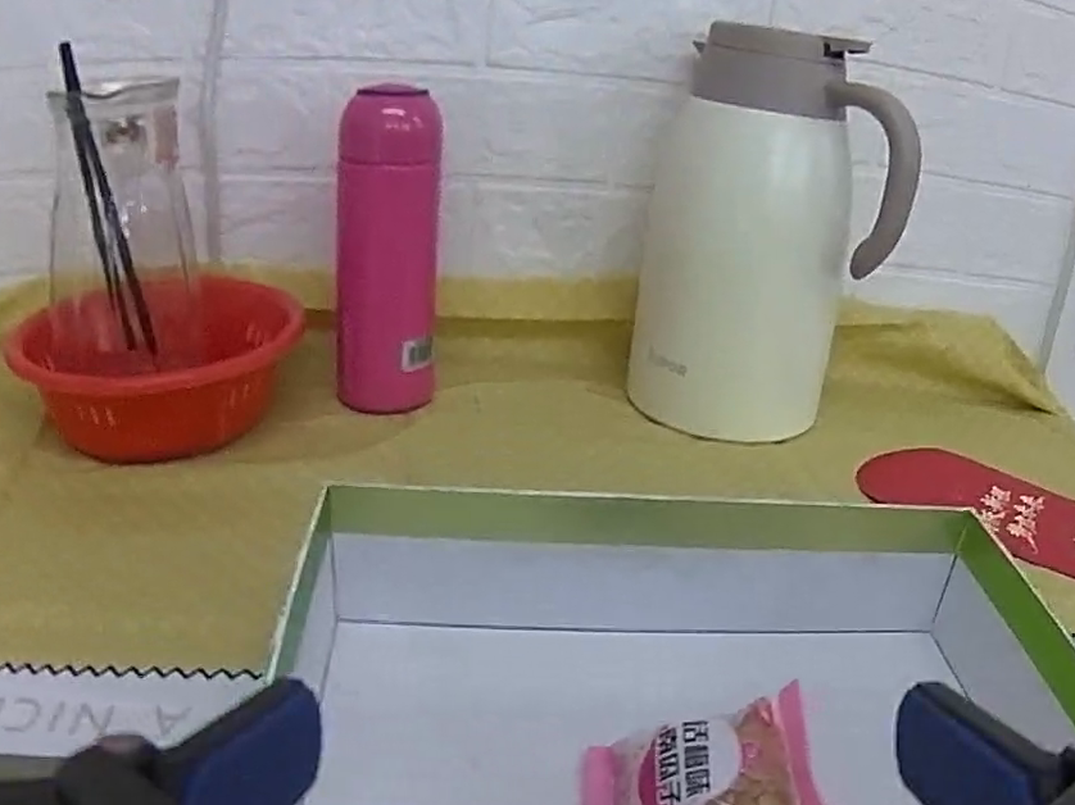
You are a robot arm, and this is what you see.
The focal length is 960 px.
Query: Scanning the picture right to left like Arabic text, which would you reach first, the jug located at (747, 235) or the pink flask?
[1] the pink flask
[2] the jug
Result: [2] the jug
Query: A hand sweeping in sideways from the left side of the frame would come level with which one first, the jug or the pink flask?
[1] the jug
[2] the pink flask
Result: [2] the pink flask
